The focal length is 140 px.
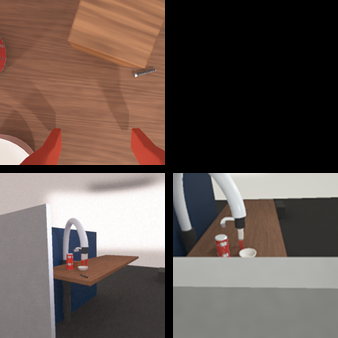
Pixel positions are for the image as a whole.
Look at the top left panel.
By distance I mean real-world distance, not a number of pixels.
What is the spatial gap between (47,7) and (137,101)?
126 millimetres

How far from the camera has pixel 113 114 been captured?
14.5 cm

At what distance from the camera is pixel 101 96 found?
14.2 centimetres

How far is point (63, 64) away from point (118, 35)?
0.068 m

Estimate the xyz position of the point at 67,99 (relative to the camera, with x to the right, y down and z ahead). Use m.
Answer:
(-0.015, 0.017, 0.143)

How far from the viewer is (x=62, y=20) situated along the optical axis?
0.133m

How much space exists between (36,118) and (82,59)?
0.252 feet

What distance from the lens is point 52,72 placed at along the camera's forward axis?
140 mm

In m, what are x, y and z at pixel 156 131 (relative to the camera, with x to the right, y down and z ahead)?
(0.078, 0.052, 0.146)

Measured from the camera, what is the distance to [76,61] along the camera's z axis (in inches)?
5.43

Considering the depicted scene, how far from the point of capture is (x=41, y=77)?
14.1cm

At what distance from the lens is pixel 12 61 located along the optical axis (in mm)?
139

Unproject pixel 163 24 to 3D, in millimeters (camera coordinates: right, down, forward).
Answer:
(77, -55, 131)

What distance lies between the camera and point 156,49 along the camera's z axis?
135 mm

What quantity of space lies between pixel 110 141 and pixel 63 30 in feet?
0.402

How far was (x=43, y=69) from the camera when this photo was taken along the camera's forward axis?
0.458ft
